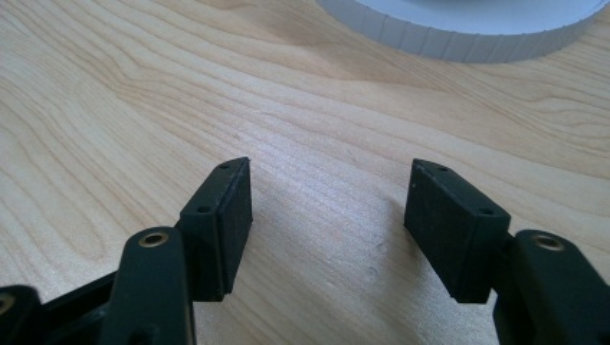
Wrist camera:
(1) Estimate the distance from the camera to the surface at (125, 207).
Solution: approx. 10.9 cm
(2) Please tell me whether the surface at (412, 309) or the surface at (453, 71) is farther from the camera.
Solution: the surface at (453, 71)
(3) What distance is the surface at (64, 223) from the camera at?
Solution: approx. 10.6 cm
(4) Depth to the surface at (157, 306), please.
Solution: approx. 4.8 cm
(5) Say whether the surface at (456, 122) is located less than 18 cm from the camera that shot this. Return a boolean.
Solution: true
